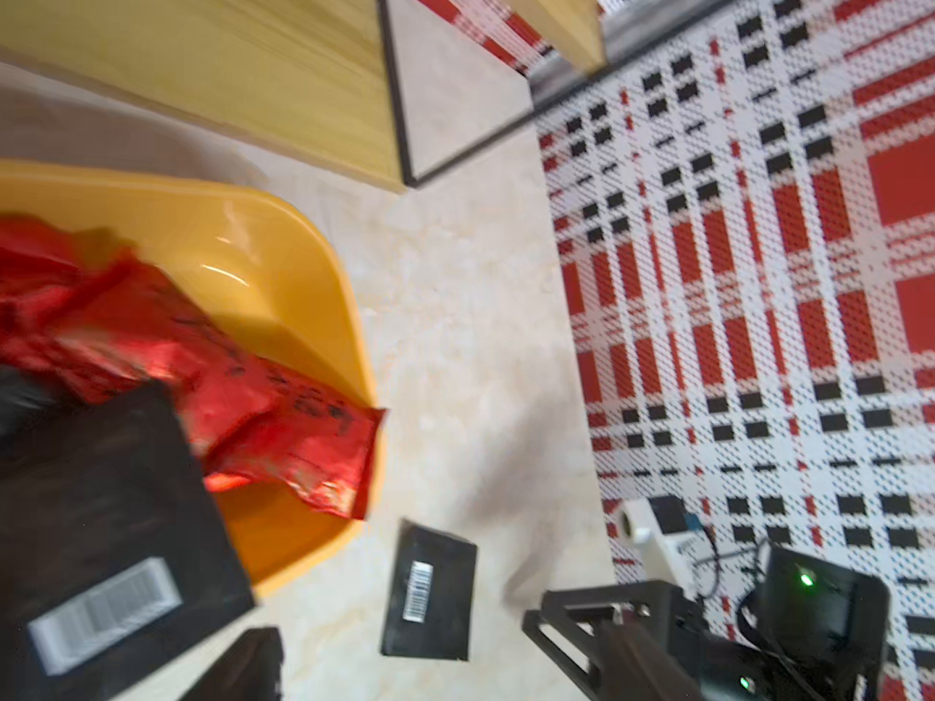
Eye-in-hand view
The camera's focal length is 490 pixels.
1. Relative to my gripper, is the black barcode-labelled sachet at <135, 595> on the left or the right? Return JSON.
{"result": "left"}
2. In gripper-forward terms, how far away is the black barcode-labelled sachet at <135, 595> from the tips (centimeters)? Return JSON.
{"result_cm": 6.0}
